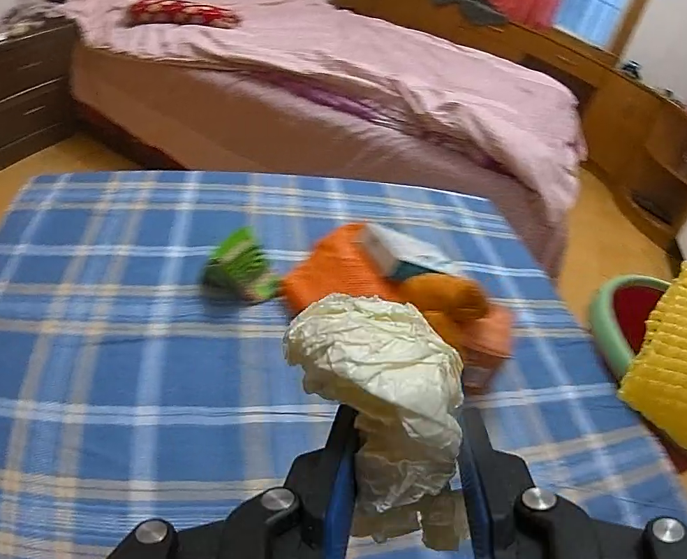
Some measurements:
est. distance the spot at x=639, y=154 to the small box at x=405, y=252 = 2.760 metres
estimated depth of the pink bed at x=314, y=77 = 1.007 metres
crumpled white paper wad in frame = 1
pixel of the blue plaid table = x=70, y=350
